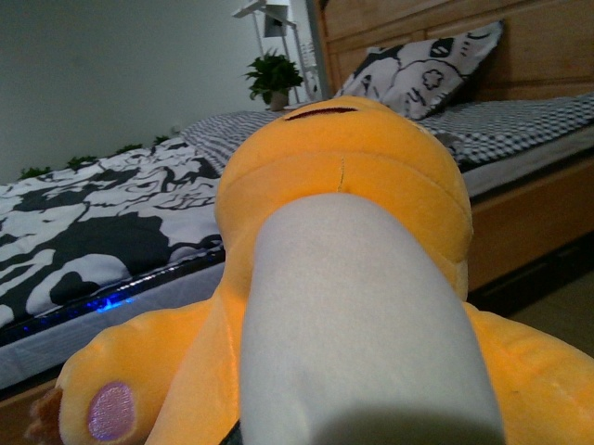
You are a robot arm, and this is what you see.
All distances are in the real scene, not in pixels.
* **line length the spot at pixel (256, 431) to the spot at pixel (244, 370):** 1.5 centimeters
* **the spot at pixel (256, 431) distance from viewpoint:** 7.9 centimeters
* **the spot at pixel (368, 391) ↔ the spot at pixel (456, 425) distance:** 1.8 centimeters
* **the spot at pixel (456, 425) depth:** 7.1 centimeters
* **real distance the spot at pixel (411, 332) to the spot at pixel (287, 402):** 3.1 centimeters
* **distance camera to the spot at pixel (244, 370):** 9.1 centimeters
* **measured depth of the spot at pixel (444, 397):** 7.4 centimeters
